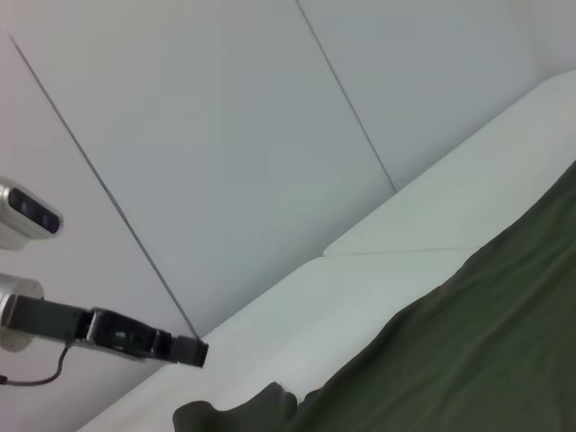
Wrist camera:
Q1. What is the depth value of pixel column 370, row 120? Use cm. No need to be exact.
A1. Roughly 112 cm

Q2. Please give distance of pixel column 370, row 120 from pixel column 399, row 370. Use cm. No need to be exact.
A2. Roughly 63 cm

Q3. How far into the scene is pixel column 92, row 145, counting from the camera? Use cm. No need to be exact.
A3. Roughly 95 cm

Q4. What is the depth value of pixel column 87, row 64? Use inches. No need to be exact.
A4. Roughly 37 in

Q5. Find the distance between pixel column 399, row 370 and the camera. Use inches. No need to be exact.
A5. Roughly 22 in

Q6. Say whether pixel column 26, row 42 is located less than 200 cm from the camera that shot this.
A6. Yes

